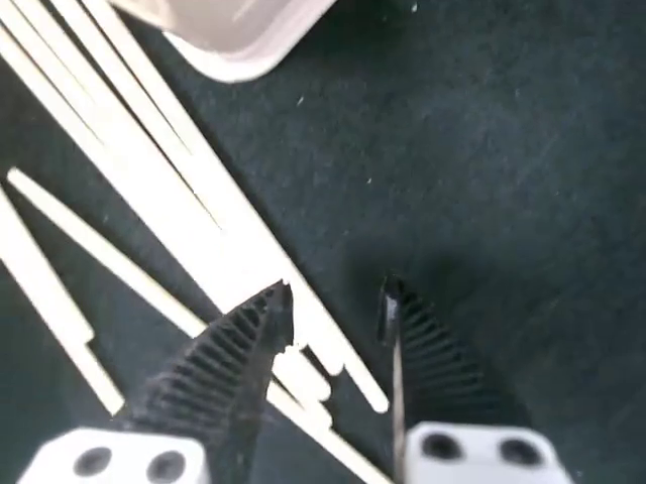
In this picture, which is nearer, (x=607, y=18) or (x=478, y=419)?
(x=478, y=419)

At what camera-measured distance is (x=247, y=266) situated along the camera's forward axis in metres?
0.151

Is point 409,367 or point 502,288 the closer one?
point 409,367

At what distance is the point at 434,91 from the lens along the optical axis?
0.451ft

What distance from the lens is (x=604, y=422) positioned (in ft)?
0.521

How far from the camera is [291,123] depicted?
0.463 ft

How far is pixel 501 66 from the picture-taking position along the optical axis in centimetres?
13.5

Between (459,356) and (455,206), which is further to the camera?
(455,206)

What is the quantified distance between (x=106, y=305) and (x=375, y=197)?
0.097 m

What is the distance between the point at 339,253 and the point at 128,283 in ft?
0.233

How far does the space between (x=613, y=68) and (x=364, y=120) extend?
0.241ft

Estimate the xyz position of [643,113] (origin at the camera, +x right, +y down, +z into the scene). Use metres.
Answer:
(0.097, -0.036, 0.137)

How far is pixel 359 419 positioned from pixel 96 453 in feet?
0.345

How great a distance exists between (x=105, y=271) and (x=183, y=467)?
0.313 feet

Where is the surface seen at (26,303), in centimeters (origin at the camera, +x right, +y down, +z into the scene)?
(-9.8, 2.3, 15.6)

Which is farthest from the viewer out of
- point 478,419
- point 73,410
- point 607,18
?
point 73,410

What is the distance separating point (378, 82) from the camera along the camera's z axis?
0.452ft

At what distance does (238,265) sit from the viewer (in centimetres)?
15.1

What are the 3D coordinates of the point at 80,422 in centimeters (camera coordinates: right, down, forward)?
(-8.5, 6.8, 16.5)

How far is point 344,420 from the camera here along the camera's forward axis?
163 millimetres

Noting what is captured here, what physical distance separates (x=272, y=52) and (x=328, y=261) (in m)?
0.067

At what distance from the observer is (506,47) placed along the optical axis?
0.134 meters

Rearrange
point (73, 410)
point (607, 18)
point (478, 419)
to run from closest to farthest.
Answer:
1. point (478, 419)
2. point (607, 18)
3. point (73, 410)
